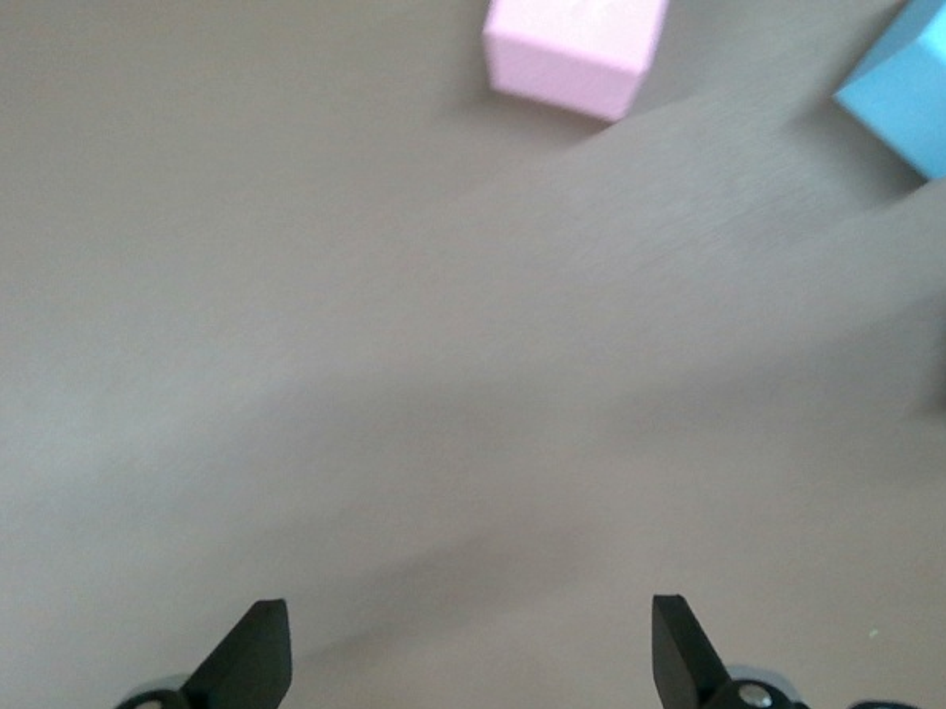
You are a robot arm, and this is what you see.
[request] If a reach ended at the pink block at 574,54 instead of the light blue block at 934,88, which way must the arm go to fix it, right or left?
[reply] Right.
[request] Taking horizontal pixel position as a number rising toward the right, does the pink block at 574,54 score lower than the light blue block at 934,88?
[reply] Yes.
